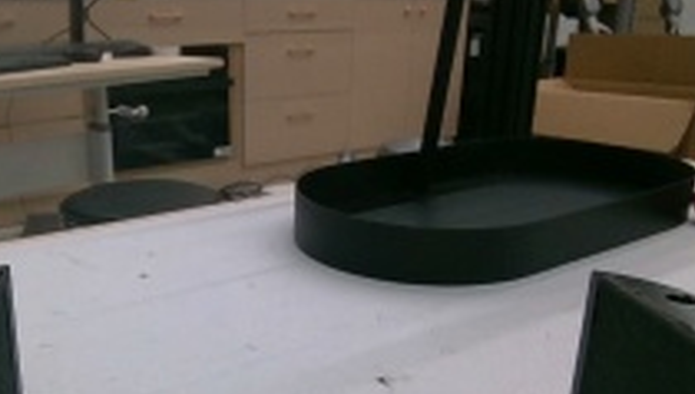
depth of point (239,127):
8.9 feet.
proximity winner point (4,84) vs point (564,385):
Point (564,385).
camera range to point (210,124):
8.7 feet.
less depth (point (18,67) vs point (47,203)):
Point (18,67).
